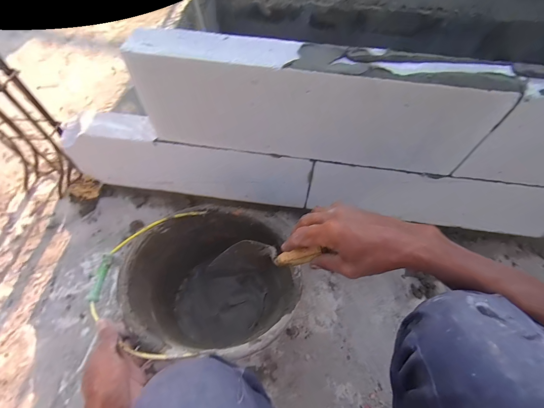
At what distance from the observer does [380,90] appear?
1.399 feet

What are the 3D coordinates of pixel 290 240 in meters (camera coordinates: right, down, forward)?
(0.024, 0.049, 0.379)

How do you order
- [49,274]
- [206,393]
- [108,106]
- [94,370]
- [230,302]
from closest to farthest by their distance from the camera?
1. [206,393]
2. [94,370]
3. [230,302]
4. [49,274]
5. [108,106]

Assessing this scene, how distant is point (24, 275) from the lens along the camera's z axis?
2.232 feet

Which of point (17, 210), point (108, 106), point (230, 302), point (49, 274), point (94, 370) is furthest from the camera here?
point (108, 106)

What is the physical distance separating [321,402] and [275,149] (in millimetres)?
508

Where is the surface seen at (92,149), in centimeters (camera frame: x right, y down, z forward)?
(-44.0, -13.3, 69.4)

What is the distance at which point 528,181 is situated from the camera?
2.147ft

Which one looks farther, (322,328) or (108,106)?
(108,106)

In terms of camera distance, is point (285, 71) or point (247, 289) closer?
point (285, 71)

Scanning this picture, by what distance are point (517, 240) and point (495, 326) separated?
636 mm

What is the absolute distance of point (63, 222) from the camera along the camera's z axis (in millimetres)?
754

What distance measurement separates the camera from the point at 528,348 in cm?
21.9

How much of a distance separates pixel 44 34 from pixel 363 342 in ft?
5.168

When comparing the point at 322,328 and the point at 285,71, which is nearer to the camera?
the point at 285,71

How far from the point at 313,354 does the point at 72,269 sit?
599 mm

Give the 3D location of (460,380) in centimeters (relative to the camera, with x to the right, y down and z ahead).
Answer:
(14.8, 13.8, 22.2)

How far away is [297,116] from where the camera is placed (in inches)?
19.72

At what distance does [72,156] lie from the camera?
0.714 metres

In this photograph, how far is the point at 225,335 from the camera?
0.576 meters

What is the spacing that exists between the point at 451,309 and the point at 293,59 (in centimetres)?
37.6

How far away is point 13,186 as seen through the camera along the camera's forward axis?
795mm

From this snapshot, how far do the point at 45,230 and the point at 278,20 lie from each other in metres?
1.757
